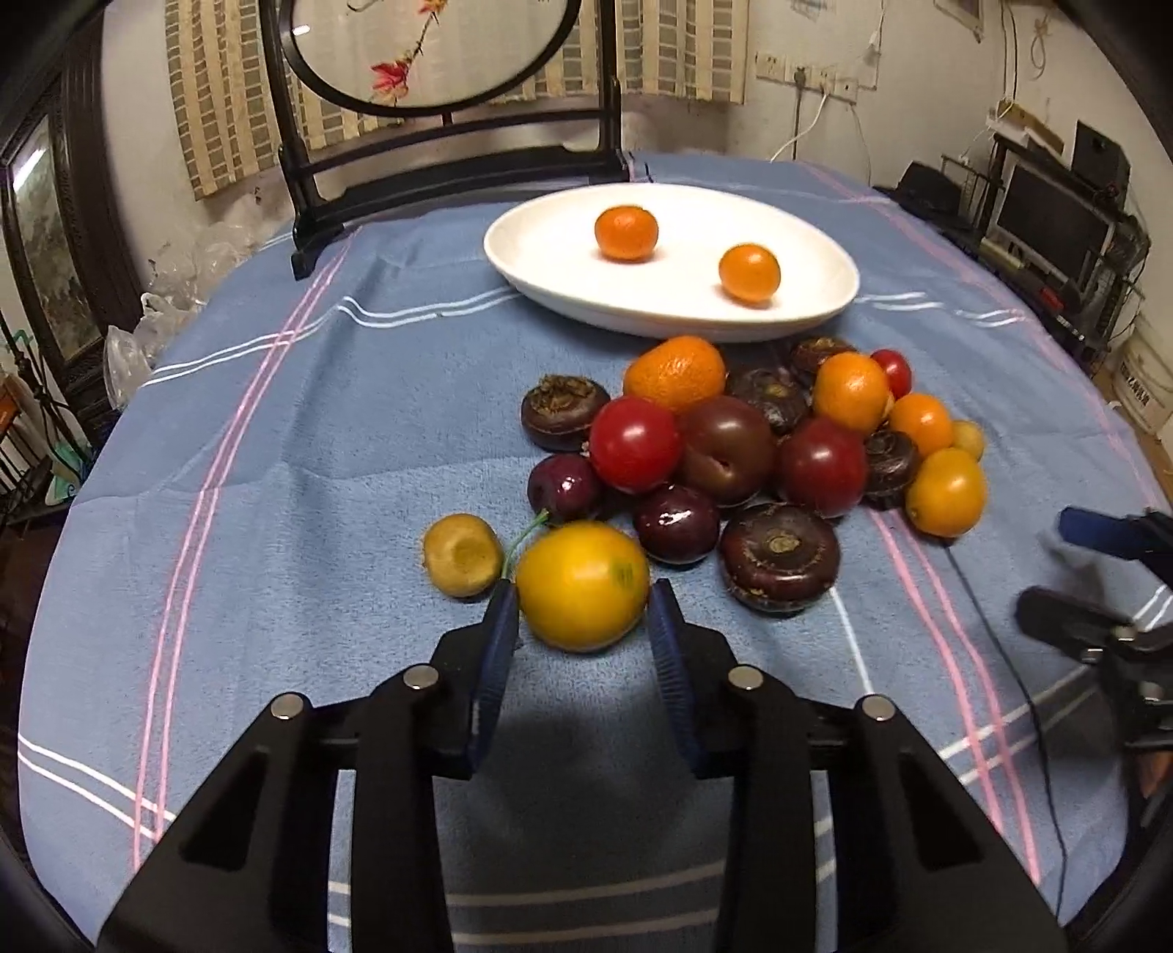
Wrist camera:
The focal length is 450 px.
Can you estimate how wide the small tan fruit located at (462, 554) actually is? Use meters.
0.026

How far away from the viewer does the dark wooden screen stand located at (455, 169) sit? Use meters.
0.380

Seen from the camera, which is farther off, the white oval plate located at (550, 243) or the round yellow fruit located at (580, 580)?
white oval plate

